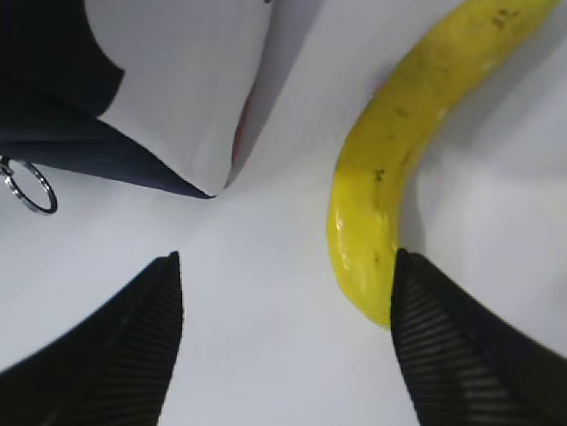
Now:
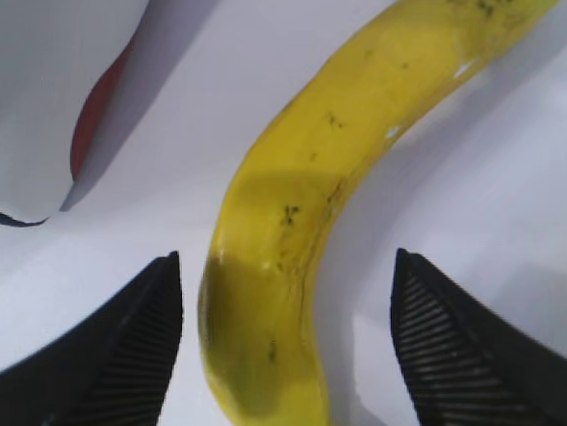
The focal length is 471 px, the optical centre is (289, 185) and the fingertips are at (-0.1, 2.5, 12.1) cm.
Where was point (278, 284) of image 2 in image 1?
[376, 217]
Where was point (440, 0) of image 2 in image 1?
[465, 23]
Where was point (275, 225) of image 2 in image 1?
[370, 182]
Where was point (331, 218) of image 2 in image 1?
[405, 174]
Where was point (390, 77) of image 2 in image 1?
[436, 79]
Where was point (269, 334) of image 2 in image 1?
[373, 248]
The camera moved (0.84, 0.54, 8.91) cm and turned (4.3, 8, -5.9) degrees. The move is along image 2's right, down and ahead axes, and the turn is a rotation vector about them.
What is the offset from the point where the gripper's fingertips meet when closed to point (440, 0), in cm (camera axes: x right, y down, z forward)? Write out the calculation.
In image 1: (465, 23)
Lens distortion: small
Corrected for the turn = (465, 23) rotated by (-4.3, -8, 5.9) degrees = (403, 82)
Shift in y = 82 − 0 = 82 px
Pixels from centre = 82 − 185 = -103 px
Depth = (focal length × move down − pixels from centre × move ahead) / shift = (471 × 0.54 − (-103) × 8.91) / 82 = (254.34 − (-917.73)) / 82 = 1172.07 / 82 = 14.3 cm
Right of the camera = (x − centre x) × depth / focal length = (440 − 289) × 14.3 / 471 = 4.6 cm
Down from the camera = (y − centre y) × depth / focal length = (0 − 185) × 14.3 / 471 = -5.6 cm
Offset = (right, down, depth) − fingertips = (4.6, -5.6, 14.3) − (-0.1, 2.5, 12.1) = (4.7, -8.1, 2.2) cm
Between the fingers? no
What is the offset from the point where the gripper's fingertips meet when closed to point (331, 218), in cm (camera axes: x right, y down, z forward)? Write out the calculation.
In image 1: (405, 174)
Lens distortion: small
Corrected for the turn = (405, 174) rotated by (-4.3, -8, 5.9) degrees = (336, 218)
Shift in x = 336 − 331 = 5 px, too small to triangulate
Depth ≈ 13.9 cm
Right of the camera = (x − centre x) × depth / focal length = (331 − 289) × 13.9 / 471 = 1.2 cm
Down from the camera = (y − centre y) × depth / focal length = (218 − 185) × 13.9 / 471 = 1.0 cm
Offset = (right, down, depth) − fingertips = (1.2, 1.0, 13.9) − (-0.1, 2.5, 12.1) = (1.3, -1.5, 1.8) cm
Between the fingers? no
